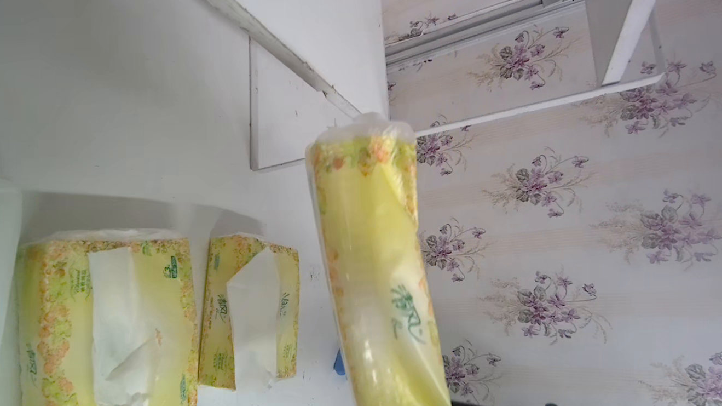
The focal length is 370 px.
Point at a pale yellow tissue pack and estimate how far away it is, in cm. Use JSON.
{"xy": [363, 156], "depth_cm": 12.9}
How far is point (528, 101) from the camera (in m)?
0.730
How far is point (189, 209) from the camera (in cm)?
33.7
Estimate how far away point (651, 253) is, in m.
0.623
